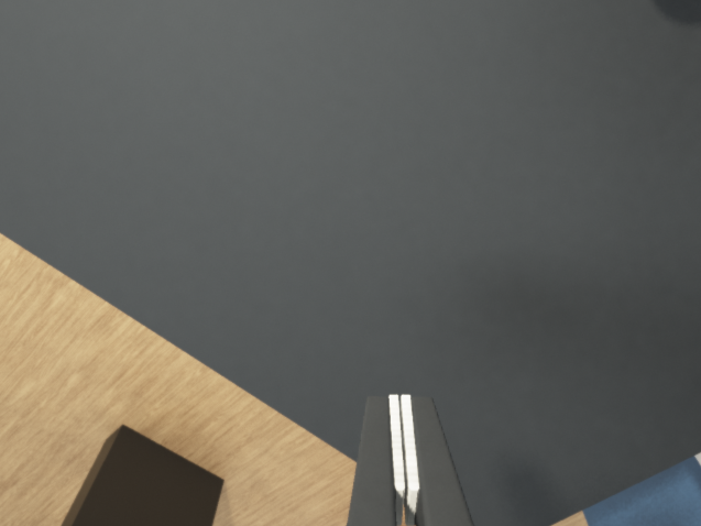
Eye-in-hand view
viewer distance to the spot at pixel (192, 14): 19.1 cm
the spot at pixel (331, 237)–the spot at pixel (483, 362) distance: 11.3 cm
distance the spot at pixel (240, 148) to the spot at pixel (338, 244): 6.2 cm
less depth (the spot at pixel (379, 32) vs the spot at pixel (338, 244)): the spot at pixel (379, 32)
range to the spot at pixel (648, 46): 19.3 cm
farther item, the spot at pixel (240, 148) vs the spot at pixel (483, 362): the spot at pixel (483, 362)
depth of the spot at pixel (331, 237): 23.9 cm
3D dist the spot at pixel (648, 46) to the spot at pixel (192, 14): 17.3 cm
